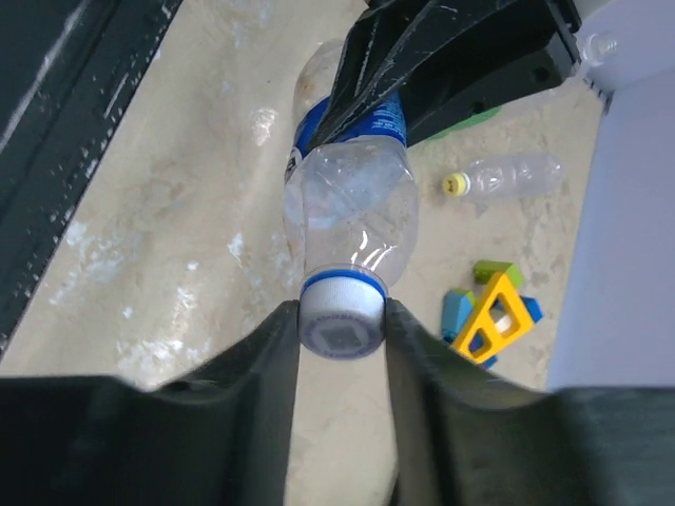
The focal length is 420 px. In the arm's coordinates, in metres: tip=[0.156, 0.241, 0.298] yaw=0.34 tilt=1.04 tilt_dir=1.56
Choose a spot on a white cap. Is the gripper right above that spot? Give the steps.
White cap: pixel (341, 306)
Where the gripper would land: (341, 309)
Gap right in the picture ≈ -0.009 m
Gap up in the picture ≈ 0.002 m
Picture right, in the arm's axes = (cos(yaw), sin(yaw)) = (cos(0.34), sin(0.34)) = (0.943, 0.333)
Picture up, in the arm's axes = (-sin(yaw), cos(yaw)) = (-0.333, 0.943)
Move = gap right × picture right + gap up × picture up = -0.009 × (0.943, 0.333) + 0.002 × (-0.333, 0.943) = (-0.009, -0.001) m
New position = tip + move = (0.156, 0.241) + (-0.009, -0.001) = (0.147, 0.240) m
Distance to move = √((-0.009)² + (-0.001)²) = 0.009 m
Lined up (within 0.02 m)? 0.009 < 0.02, so yes
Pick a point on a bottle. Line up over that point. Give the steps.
Bottle: pixel (350, 194)
Where the gripper would land: (341, 309)
Gap right in the picture ≈ 0.007 m
Gap up in the picture ≈ 0.044 m
Picture right, in the arm's axes = (cos(yaw), sin(yaw)) = (cos(0.34), sin(0.34)) = (0.943, 0.333)
Picture up, in the arm's axes = (-sin(yaw), cos(yaw)) = (-0.333, 0.943)
Move = gap right × picture right + gap up × picture up = 0.007 × (0.943, 0.333) + 0.044 × (-0.333, 0.943) = (-0.008, 0.044) m
New position = tip + move = (0.156, 0.241) + (-0.008, 0.044) = (0.148, 0.285) m
Distance to move = √((-0.008)² + 0.044²) = 0.045 m
Lined up already (within 0.02 m)? 0.045 ≥ 0.02, so no
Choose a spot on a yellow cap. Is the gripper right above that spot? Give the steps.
Yellow cap: pixel (456, 183)
Where the gripper would land: (341, 309)
Gap right in the picture ≈ 0.307 m
Gap up in the picture ≈ 0.141 m
Picture right, in the arm's axes = (cos(yaw), sin(yaw)) = (cos(0.34), sin(0.34)) = (0.943, 0.333)
Picture up, in the arm's axes = (-sin(yaw), cos(yaw)) = (-0.333, 0.943)
Move = gap right × picture right + gap up × picture up = 0.307 × (0.943, 0.333) + 0.141 × (-0.333, 0.943) = (0.243, 0.235) m
New position = tip + move = (0.156, 0.241) + (0.243, 0.235) = (0.399, 0.476) m
Distance to move = √(0.243² + 0.235²) = 0.338 m
Lined up (within 0.02 m)? 0.338 ≥ 0.02, so no
